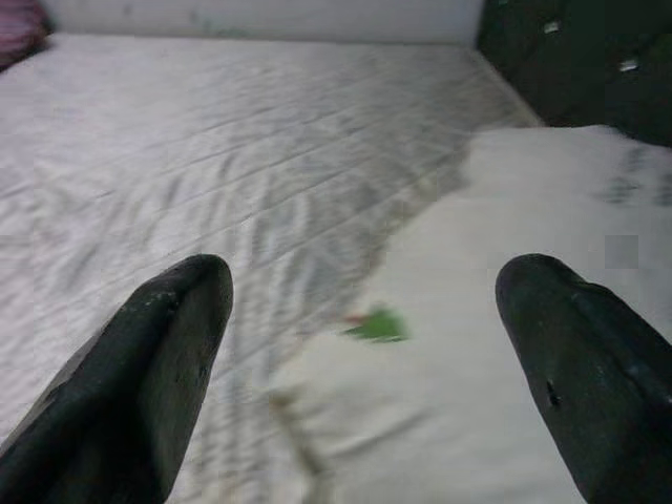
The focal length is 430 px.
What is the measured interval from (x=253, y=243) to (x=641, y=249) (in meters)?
0.429

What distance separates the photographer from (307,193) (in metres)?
0.671

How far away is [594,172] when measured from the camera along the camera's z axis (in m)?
0.433

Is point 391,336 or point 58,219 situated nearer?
point 391,336

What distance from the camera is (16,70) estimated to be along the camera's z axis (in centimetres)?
99.0

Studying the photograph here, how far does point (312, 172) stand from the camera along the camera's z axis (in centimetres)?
71.7

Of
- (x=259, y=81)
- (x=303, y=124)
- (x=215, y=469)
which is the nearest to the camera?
(x=215, y=469)

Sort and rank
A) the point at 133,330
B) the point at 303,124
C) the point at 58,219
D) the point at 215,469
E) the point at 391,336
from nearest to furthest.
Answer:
the point at 133,330 < the point at 391,336 < the point at 215,469 < the point at 58,219 < the point at 303,124

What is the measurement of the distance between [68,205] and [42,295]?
0.607 feet

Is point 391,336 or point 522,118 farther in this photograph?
point 522,118

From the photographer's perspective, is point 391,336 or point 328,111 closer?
point 391,336

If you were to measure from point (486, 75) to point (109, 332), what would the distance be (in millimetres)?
1191

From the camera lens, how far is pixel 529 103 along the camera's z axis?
93.5cm

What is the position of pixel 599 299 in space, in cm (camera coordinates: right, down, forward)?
(4.5, 0.8, 7.3)

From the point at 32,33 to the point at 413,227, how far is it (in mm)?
1179

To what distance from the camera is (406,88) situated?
3.290ft

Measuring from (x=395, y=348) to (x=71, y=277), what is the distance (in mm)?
422

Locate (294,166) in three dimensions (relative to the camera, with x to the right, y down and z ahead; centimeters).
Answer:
(-7.7, -14.6, 73.2)

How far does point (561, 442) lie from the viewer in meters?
0.079

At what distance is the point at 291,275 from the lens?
0.535 metres

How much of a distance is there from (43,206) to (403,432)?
2.007 feet

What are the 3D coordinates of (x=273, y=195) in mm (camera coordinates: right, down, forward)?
(-102, -86, 661)

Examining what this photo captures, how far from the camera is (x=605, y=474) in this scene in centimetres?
6.6
